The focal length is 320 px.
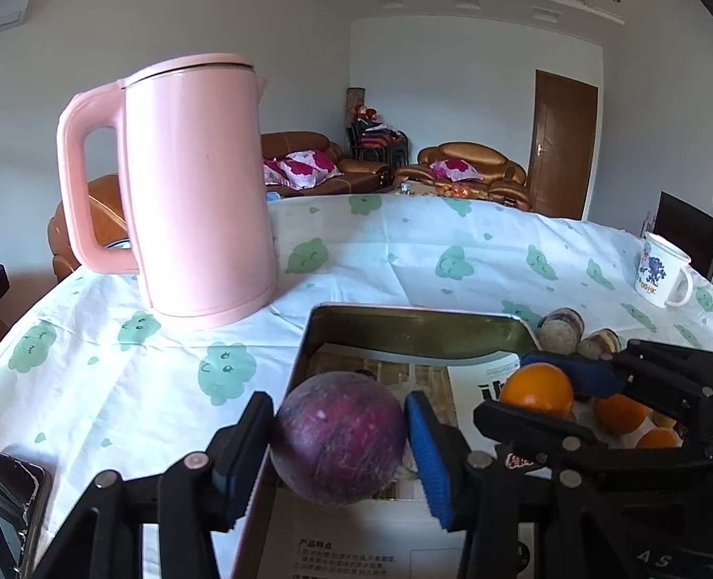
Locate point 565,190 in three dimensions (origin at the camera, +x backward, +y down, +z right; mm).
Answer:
(-3461, -1370, 2779)

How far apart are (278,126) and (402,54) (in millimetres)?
2178

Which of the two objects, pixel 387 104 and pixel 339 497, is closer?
pixel 339 497

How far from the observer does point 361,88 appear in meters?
4.021

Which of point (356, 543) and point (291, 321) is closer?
point (356, 543)

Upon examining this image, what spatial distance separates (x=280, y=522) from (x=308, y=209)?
1.149 feet

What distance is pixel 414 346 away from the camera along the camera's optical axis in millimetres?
226

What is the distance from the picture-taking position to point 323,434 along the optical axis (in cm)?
9.0

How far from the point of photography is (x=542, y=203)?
12.062 ft

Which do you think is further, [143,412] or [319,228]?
[319,228]

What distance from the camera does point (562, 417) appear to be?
0.358 ft

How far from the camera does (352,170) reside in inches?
131.02

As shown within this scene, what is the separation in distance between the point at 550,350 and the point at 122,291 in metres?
0.432

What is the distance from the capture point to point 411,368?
0.726 feet

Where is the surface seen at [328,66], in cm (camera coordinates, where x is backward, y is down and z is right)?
(-349.4, -298.1, -32.2)

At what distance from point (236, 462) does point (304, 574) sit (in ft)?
0.274

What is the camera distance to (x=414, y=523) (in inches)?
4.82

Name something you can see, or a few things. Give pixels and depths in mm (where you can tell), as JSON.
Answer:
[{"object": "dark purple round fruit", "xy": [340, 439], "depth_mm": 90}, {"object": "pink kettle", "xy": [196, 190], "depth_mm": 213}, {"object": "shallow metal tin", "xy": [416, 321], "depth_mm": 214}, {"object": "cloud-print tablecloth", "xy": [86, 378], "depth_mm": 184}, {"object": "phone", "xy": [0, 535]}, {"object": "white mug", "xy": [661, 271]}]
